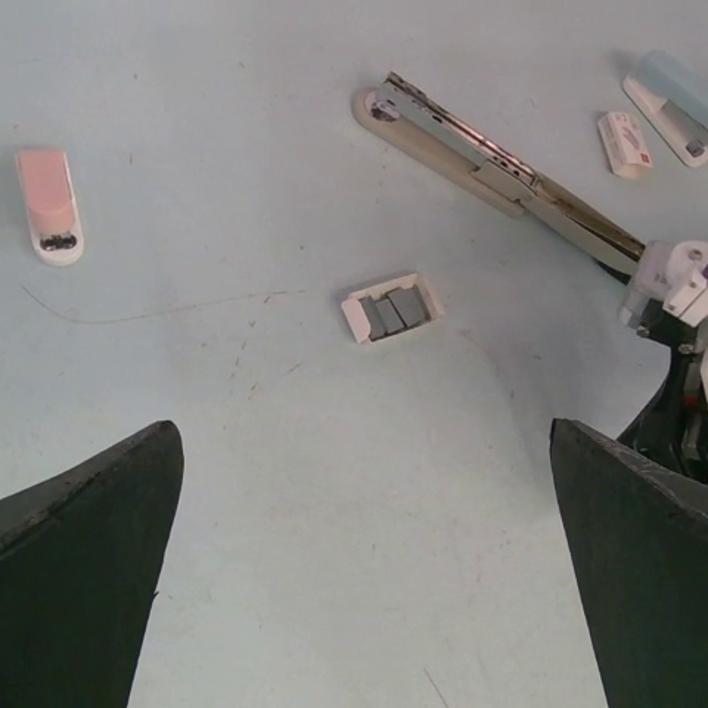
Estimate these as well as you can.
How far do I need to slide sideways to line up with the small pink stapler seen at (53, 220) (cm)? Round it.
Approximately 17cm to the left.

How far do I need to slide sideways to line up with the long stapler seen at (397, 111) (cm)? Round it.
Approximately 2cm to the right.

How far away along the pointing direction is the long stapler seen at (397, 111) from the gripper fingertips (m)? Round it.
0.35m.

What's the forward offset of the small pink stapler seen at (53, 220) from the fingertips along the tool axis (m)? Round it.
Roughly 0.19m ahead of the tips.

